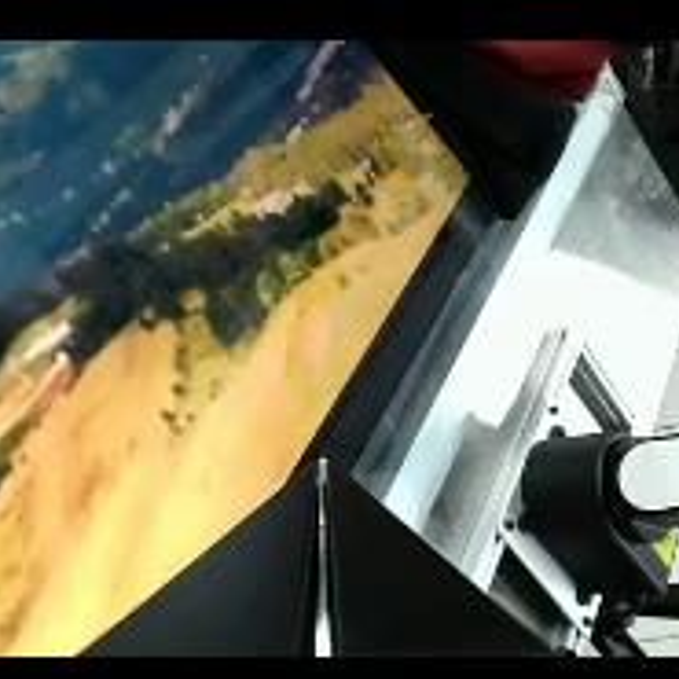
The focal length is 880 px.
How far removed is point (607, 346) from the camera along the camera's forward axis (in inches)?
36.80

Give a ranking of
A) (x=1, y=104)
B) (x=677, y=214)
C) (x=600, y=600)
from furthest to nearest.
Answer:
(x=677, y=214) → (x=600, y=600) → (x=1, y=104)

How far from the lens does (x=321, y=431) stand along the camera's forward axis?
646mm

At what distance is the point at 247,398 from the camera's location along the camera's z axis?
1.985ft

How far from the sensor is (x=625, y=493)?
67.6cm

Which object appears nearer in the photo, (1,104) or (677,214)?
(1,104)

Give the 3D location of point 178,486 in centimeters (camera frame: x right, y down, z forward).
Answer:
(-10.2, 9.3, 55.3)

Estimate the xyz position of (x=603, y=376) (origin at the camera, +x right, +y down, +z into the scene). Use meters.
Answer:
(0.265, 0.037, 0.890)

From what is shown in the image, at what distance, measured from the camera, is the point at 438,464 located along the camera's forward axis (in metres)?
0.70

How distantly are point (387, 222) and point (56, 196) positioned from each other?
0.29 meters

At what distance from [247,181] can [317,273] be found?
3.42 inches

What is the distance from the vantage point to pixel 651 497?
0.66m

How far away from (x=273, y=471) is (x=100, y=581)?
5.77 inches

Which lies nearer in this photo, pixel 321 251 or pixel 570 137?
pixel 321 251

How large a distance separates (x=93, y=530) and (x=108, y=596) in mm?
39

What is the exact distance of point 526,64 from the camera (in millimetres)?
817

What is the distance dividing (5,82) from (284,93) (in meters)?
0.23

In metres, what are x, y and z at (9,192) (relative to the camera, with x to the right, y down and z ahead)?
(-0.193, -0.086, 0.513)

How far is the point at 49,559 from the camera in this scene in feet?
1.60

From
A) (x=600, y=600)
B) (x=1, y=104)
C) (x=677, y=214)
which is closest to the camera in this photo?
(x=1, y=104)

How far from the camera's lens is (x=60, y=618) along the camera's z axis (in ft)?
1.59

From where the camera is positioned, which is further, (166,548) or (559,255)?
(559,255)

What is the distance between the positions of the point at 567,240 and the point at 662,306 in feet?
0.67
